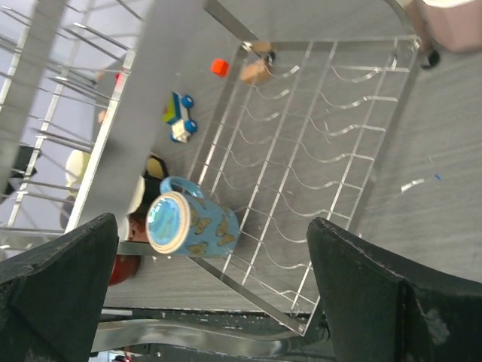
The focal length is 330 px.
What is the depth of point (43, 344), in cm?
8.8
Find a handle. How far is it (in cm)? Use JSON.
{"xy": [172, 180], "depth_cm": 49.8}
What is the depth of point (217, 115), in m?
0.651
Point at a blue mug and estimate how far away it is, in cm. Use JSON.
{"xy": [192, 224], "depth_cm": 41.8}
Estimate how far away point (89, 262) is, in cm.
11.8
